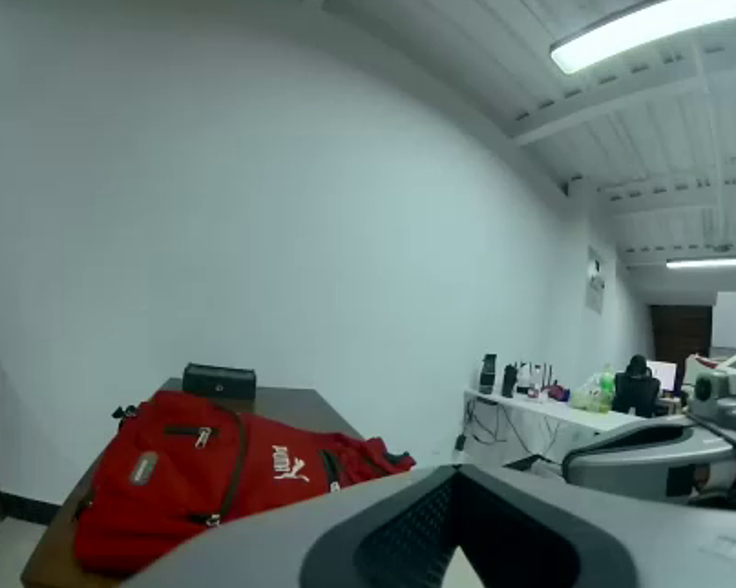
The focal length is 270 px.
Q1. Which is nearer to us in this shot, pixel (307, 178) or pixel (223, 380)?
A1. Pixel (223, 380) is nearer the lens.

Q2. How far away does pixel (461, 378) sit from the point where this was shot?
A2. Around 155.7 cm.

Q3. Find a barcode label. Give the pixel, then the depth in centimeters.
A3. I don't see any barcode label in this image.

